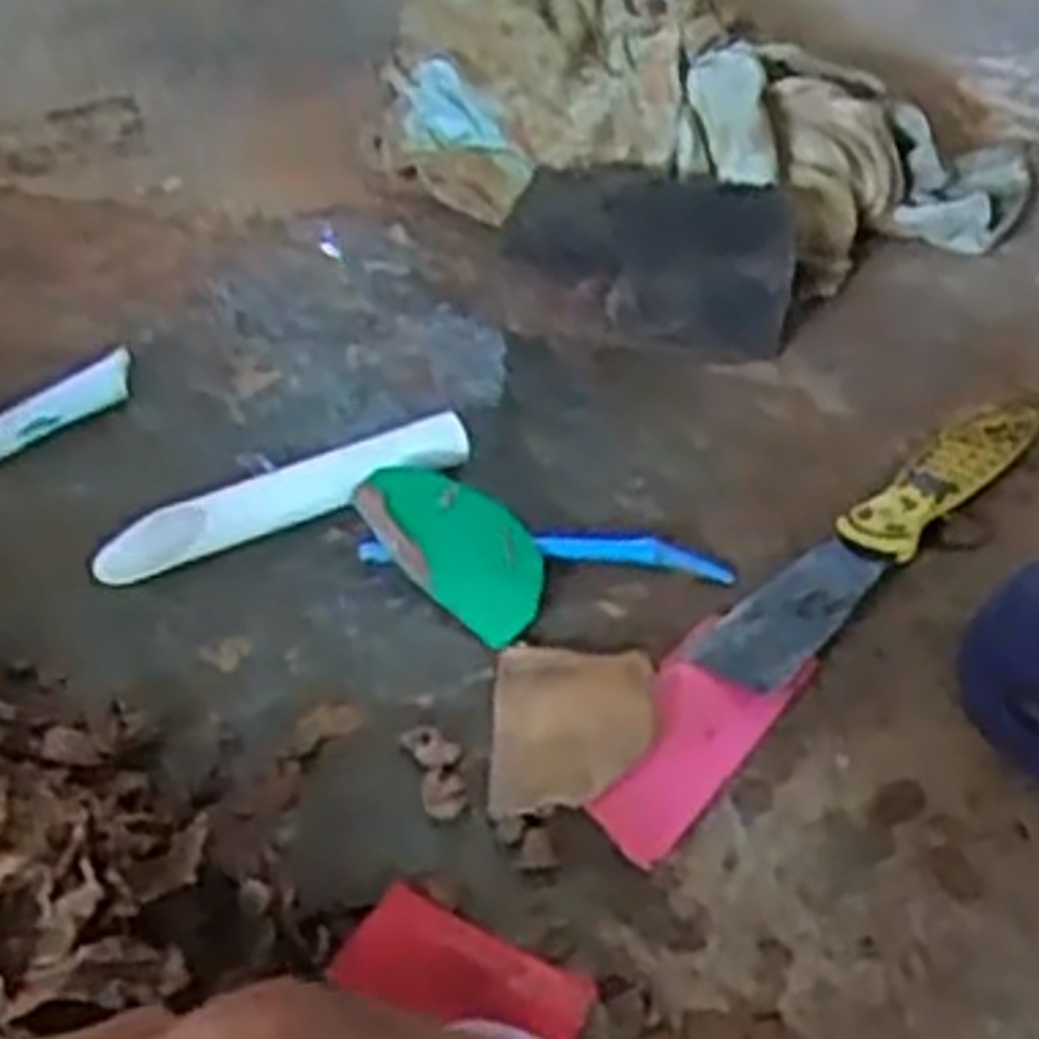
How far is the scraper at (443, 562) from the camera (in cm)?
64.6
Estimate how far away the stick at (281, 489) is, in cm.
66.7
